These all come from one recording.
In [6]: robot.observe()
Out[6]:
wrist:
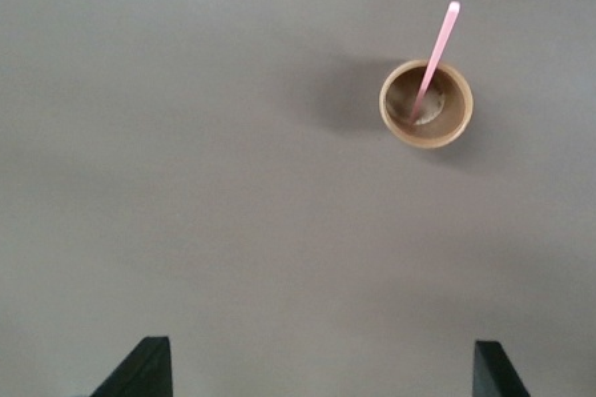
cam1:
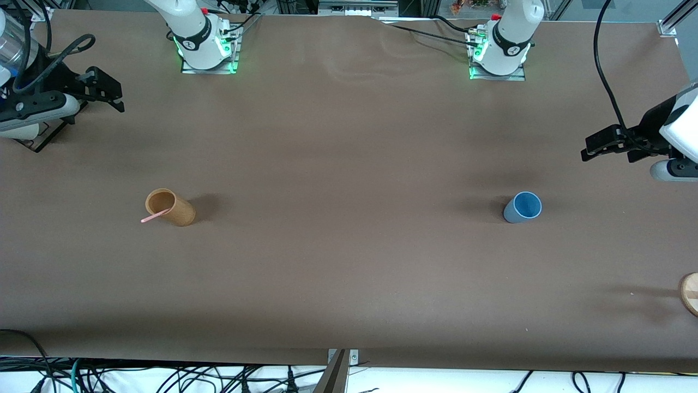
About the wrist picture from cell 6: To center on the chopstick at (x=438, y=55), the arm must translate right.
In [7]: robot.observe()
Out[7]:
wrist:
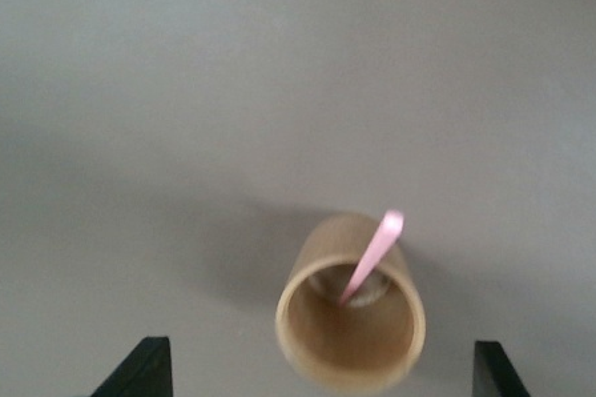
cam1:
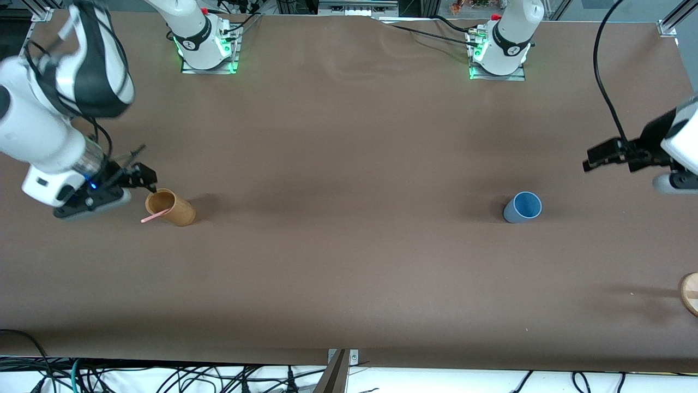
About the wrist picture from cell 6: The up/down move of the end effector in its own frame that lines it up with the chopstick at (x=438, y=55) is 119 millimeters up.
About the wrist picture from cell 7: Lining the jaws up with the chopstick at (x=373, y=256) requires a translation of 17 millimeters right and 8 millimeters up.
